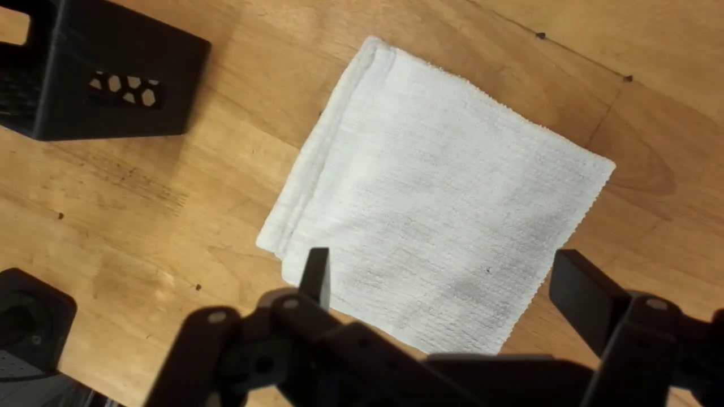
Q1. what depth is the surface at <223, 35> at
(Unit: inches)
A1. 12.7 inches

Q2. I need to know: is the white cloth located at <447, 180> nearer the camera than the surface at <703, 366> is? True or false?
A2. False

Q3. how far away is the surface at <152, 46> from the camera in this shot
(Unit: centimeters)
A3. 26.8 centimeters

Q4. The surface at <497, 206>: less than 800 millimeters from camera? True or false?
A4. True

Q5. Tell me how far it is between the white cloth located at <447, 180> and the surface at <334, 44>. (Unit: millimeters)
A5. 135 millimeters

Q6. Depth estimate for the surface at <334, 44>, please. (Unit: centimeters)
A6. 31.4 centimeters

